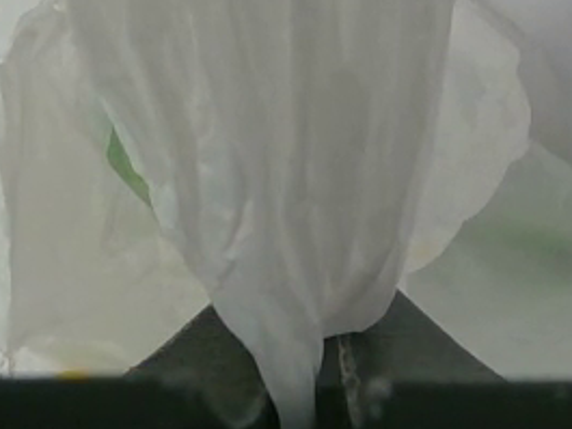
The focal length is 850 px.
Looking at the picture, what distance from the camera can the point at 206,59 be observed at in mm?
77

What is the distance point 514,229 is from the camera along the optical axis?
378 millimetres

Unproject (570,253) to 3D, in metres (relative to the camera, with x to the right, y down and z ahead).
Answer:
(0.127, 0.017, 0.375)

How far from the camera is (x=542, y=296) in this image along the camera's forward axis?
0.371 m

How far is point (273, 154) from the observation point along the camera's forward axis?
0.263 feet

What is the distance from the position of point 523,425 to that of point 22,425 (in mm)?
20

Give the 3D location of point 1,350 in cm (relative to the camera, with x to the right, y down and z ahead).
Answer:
(-14.6, 6.9, 45.2)

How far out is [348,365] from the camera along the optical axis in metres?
0.083

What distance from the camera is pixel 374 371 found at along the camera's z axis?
0.082 metres

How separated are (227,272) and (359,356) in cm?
1.6

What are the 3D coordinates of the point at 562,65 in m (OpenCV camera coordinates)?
(0.135, -0.072, 0.401)

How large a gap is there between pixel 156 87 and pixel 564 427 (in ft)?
0.179

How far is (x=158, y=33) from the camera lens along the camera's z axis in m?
0.077

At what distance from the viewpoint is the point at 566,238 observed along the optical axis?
1.236ft

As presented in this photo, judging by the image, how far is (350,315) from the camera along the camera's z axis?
0.096 meters
